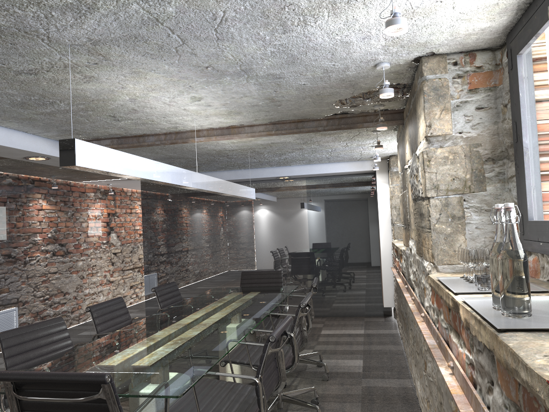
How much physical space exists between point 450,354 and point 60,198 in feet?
16.1

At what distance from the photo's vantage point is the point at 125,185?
6944 millimetres

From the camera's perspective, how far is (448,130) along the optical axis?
2313 mm

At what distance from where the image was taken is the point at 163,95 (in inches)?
112

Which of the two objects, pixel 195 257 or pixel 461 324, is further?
pixel 195 257

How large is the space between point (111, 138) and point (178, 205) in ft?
10.9

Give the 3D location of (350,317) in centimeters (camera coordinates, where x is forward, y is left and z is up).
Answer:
(668, -107, -156)

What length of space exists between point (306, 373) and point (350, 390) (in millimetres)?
581

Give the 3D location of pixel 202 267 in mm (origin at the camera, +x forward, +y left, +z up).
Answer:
(7188, 1082, -928)

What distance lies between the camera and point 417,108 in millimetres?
2604

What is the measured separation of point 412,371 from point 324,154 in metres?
2.66

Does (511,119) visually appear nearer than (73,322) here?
Yes

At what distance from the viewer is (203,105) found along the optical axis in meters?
3.11

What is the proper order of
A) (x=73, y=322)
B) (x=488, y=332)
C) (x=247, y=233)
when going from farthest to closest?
(x=247, y=233), (x=73, y=322), (x=488, y=332)

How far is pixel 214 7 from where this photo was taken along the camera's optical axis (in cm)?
174

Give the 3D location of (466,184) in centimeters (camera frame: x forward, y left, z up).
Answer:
(232, -94, 10)

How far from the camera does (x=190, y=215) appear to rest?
285 inches

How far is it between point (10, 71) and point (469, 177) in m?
2.28

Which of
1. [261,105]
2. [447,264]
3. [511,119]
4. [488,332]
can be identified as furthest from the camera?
[261,105]

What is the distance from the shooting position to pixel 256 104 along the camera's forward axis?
3.17m

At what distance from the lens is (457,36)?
7.02 ft

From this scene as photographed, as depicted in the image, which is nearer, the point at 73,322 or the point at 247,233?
the point at 73,322

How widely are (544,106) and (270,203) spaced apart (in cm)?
532
